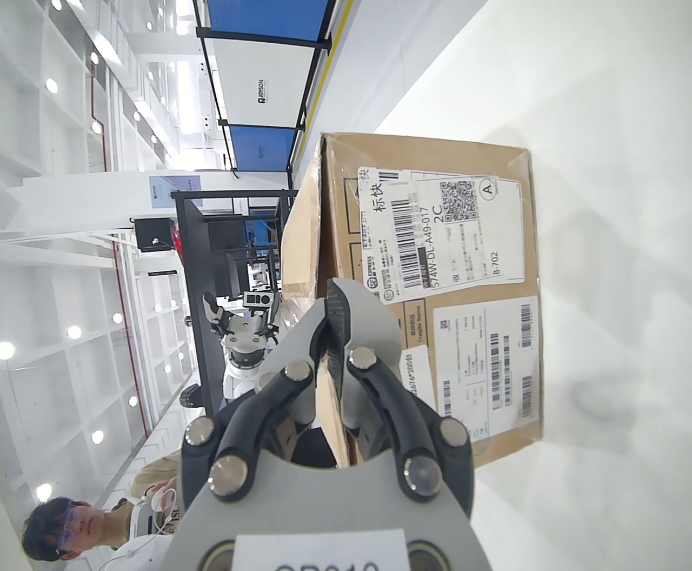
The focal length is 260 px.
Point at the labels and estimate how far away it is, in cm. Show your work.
Location: (439, 232)
Edges: (439, 172), (443, 293)
Size in pixels = √((443 - 439)² + (293 - 172)²) = 121 px
Real size ≈ 8.2 cm
Depth = focal length · real size / size in pixels = 260 · 8.2 / 121 = 17.6 cm
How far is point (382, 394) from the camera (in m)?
0.08
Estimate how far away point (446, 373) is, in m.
0.18
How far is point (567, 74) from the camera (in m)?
0.15
